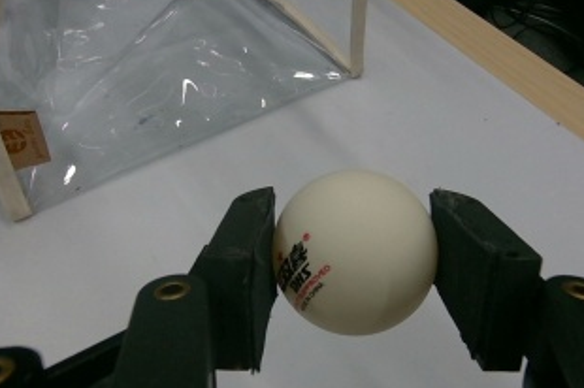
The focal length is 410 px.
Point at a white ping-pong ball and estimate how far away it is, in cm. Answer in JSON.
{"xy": [355, 251], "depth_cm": 7.3}
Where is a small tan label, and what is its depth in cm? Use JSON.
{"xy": [21, 140], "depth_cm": 20.8}
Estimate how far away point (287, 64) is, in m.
0.322
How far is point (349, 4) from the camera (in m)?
0.378
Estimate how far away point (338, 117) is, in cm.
29.4
